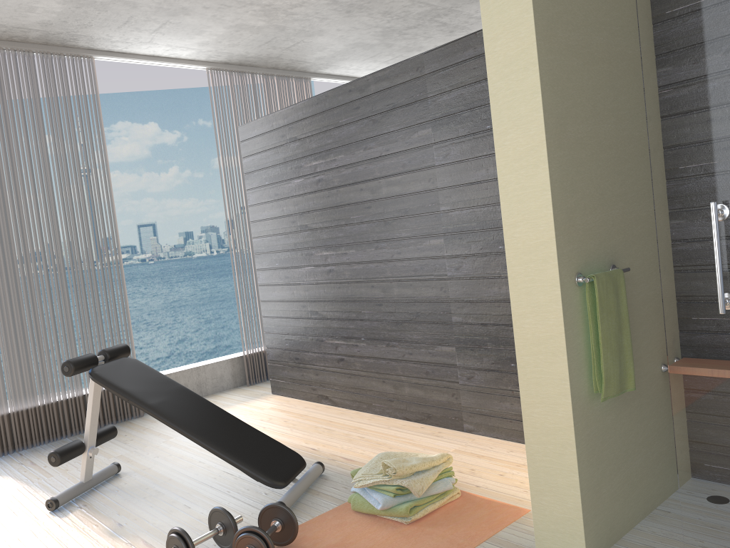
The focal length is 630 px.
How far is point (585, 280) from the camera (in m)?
2.166
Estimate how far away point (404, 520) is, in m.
2.757
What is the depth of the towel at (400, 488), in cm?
281.4
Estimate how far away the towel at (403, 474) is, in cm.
278.3
